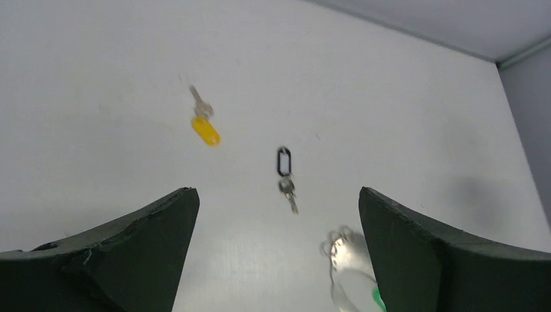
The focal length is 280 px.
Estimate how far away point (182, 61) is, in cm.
42.3
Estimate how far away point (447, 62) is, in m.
0.66
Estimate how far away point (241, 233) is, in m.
0.38
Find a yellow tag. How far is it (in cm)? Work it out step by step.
Position in the image: (203, 128)
Endpoints: (195, 117), (217, 145)
Apparent span = √((217 - 195)² + (145 - 117)²) = 36 px
Real span ≈ 5.0 cm
Distance from the camera = focal length · real span / apparent span = 280 · 5.0 / 36 = 38.9 cm
